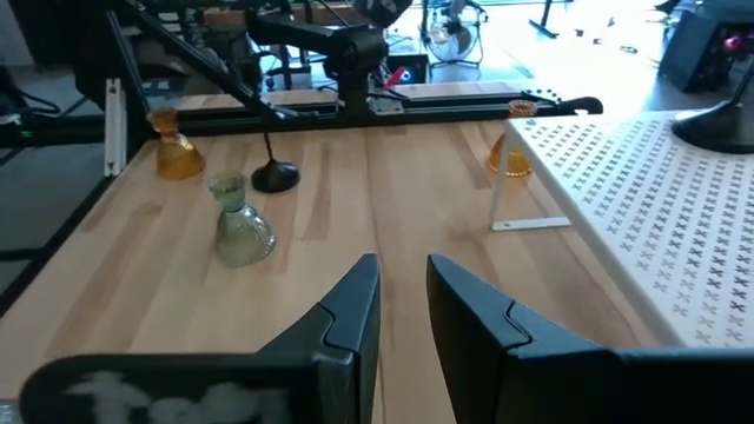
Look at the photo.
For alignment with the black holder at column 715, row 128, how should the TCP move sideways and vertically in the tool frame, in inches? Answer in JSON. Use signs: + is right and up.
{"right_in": 11.0, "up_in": 0.3}

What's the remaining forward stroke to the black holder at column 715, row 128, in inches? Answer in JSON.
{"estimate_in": 9.1}

